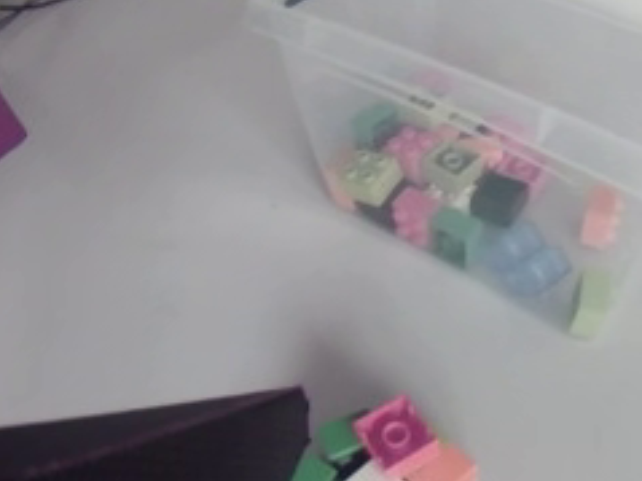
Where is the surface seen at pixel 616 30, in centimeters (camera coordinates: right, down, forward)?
(18.9, -14.3, 35.5)

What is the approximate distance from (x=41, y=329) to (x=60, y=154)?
0.716ft

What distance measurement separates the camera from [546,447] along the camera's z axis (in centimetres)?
31.5

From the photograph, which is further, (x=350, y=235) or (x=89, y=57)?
(x=89, y=57)

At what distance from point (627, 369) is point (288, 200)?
282 mm

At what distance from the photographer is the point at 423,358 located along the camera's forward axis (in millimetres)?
370

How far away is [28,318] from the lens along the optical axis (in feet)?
1.49

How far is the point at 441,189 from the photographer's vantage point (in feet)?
1.16

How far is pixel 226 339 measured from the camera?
1.335 feet

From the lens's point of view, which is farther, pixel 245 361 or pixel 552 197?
pixel 245 361

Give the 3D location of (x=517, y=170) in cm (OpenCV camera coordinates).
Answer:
(9.4, -3.4, 28.4)

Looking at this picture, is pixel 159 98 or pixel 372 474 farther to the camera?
pixel 159 98

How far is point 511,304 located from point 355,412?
12.5cm

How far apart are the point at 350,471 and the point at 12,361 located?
287mm

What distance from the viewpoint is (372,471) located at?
29.7cm

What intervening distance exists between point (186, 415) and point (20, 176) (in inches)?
23.69

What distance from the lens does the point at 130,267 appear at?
0.47 meters

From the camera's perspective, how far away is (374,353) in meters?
0.38

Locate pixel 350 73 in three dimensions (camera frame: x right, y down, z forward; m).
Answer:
(0.014, -0.091, 0.331)

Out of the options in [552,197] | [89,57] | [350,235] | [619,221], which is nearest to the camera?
[619,221]

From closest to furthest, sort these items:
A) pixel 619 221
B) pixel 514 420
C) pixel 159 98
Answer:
pixel 619 221 → pixel 514 420 → pixel 159 98

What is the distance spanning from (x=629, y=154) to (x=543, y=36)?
220 millimetres

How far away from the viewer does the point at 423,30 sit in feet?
1.53
